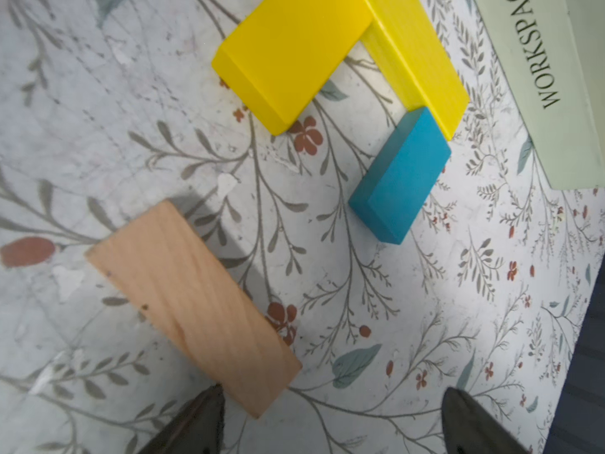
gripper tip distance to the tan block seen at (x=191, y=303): 5.9cm
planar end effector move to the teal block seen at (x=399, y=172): 2.8cm right, 5.7cm up
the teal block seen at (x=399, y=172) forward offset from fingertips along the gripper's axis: 7.1cm
